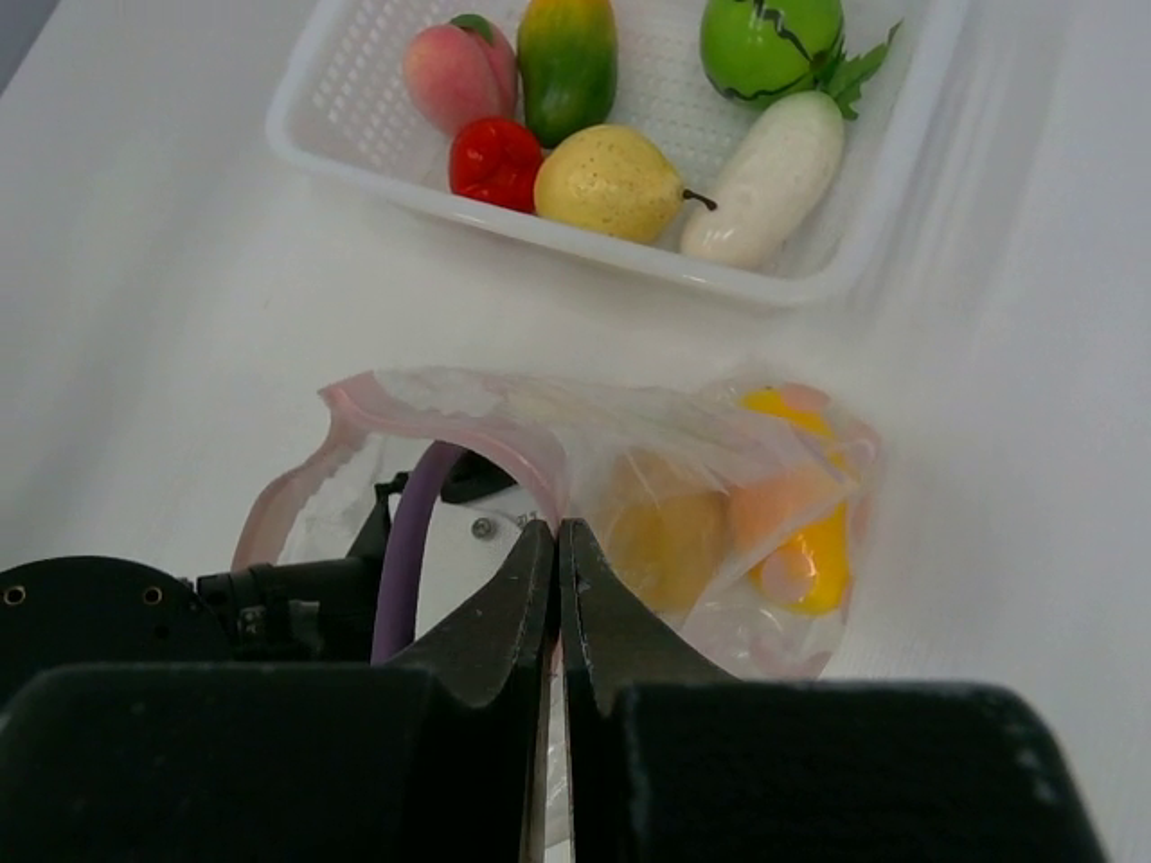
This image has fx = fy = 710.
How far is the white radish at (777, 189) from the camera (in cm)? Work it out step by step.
Physical span ≈ 5.4 cm
Opposite edges: (732, 157), (810, 212)
Span in pixels = √((810 − 732)² + (212 − 157)²) = 95 px
Distance = focal length × physical span / span in pixels = 710 × 5.4 / 95 = 40.4 cm
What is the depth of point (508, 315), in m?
0.462
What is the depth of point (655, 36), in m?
0.492
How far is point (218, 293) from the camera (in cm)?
51.2
